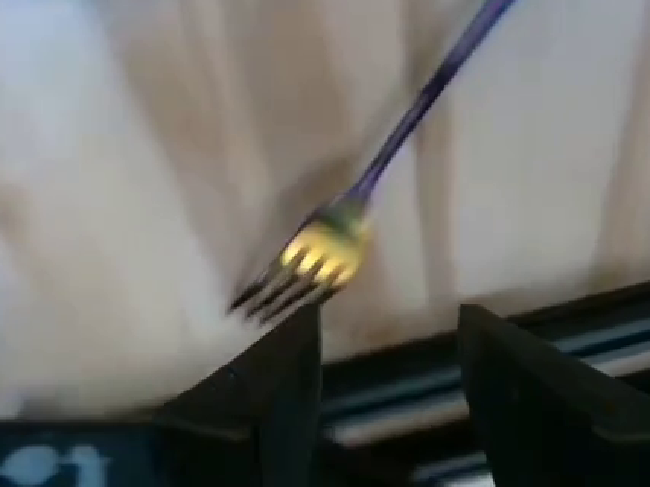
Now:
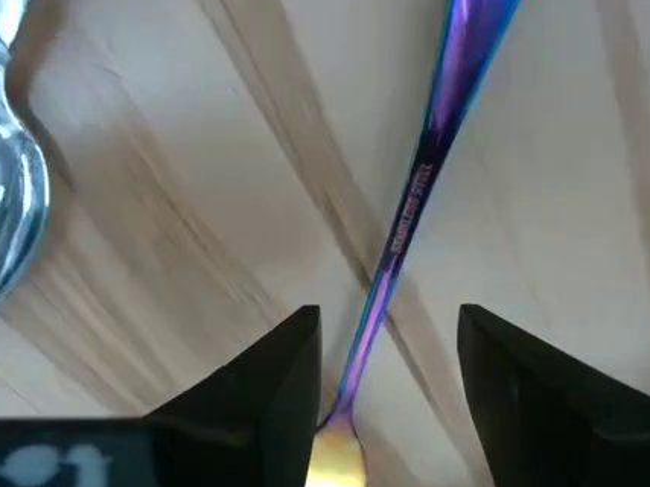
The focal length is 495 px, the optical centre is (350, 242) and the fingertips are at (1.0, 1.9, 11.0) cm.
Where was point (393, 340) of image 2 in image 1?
[412, 158]
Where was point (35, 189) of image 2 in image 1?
out of view
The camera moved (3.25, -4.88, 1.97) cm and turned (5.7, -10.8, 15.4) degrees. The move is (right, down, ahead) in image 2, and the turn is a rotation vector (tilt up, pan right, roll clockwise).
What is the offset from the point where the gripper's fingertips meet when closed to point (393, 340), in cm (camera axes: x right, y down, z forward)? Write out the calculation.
Match in image 1: (412, 158)
Lens distortion: small
Corrected for the turn = (412, 158) rotated by (-5.7, 10.8, -15.4) degrees = (489, 179)
Disparity in y = 179 - 340 = -161 px
Pixels from centre = 179 - 242 = -63 px
Depth = (focal length * move down - pixels from centre * move ahead) / disparity = (495 * (-4.88) - (-63) * 1.97) / (-161) = (-2415.6 - (-124.11)) / (-161) = -2291.49 / (-161) = 14.2 cm
Right of the camera = (x - centre x) * depth / focal length = (393 - 350) * 14.2 / 495 = 1.2 cm
Down from the camera = (y - centre y) * depth / focal length = (340 - 242) * 14.2 / 495 = 2.8 cm
From the fingertips = (right, down, depth) - fingertips = (1.2, 2.8, 14.2) - (1.0, 1.9, 11.0) = (0.2, 0.9, 3.2) cm
Between the fingers? no
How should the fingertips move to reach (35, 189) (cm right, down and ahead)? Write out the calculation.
Match in image 1: out of view, so can't triangulate
Depth by eye: about 10.8 cm
Right of the camera = (x - centre x) * depth / focal length = (35 - 350) * 10.8 / 495 = -6.9 cm
Down from the camera = (y - centre y) * depth / focal length = (189 - 242) * 10.8 / 495 = -1.2 cm
From the fingertips = (right, down, depth) - fingertips = (-6.9, -1.2, 10.8) - (1.0, 1.9, 11.0) = (-7.9, -3.1, -0.2) cm
Between the fingers? no
